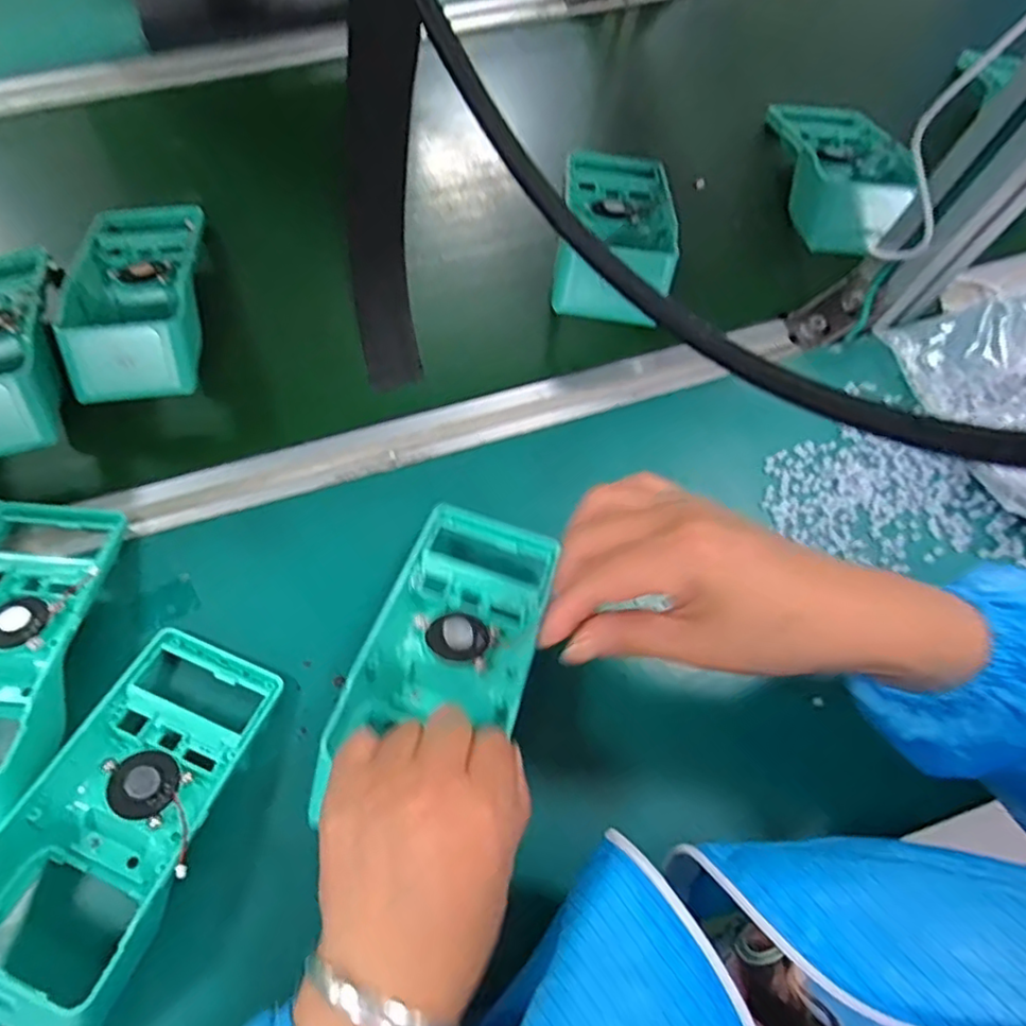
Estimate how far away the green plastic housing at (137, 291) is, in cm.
46.8
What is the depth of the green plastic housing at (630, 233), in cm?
50.0
